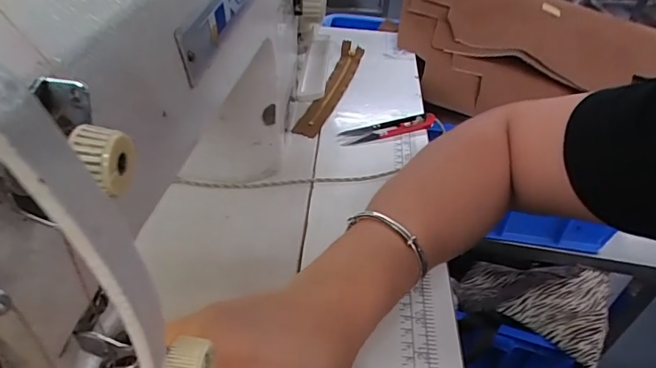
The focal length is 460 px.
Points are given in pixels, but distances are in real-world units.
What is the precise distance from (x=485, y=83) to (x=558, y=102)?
0.280 m

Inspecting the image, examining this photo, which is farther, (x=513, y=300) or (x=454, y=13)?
(x=513, y=300)

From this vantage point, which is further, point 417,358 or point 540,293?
point 540,293

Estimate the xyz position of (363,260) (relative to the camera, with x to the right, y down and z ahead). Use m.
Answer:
(0.022, 0.047, 0.281)

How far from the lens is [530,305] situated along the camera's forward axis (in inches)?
29.22

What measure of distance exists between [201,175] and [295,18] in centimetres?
16.2

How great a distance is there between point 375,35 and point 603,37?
13.33 inches

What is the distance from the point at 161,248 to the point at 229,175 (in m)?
0.088

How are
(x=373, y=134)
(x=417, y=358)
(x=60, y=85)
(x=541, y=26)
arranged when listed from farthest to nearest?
(x=541, y=26), (x=373, y=134), (x=417, y=358), (x=60, y=85)

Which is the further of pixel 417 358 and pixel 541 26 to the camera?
pixel 541 26

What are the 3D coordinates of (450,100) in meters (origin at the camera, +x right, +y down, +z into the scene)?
(0.166, -0.113, 0.624)

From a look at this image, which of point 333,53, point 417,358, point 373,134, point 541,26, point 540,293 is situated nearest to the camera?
point 417,358

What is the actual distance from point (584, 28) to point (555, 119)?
1.366ft

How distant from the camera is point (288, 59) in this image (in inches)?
19.56

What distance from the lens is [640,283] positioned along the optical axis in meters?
0.750

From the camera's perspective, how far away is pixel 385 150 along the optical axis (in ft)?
1.495

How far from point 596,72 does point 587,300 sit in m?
0.354

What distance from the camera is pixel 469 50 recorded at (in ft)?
2.029

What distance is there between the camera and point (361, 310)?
263mm

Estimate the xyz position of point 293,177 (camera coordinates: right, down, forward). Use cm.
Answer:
(-3.0, -0.6, 40.8)

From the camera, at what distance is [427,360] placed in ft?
0.962

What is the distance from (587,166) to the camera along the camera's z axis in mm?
297

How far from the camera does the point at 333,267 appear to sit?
0.906 ft
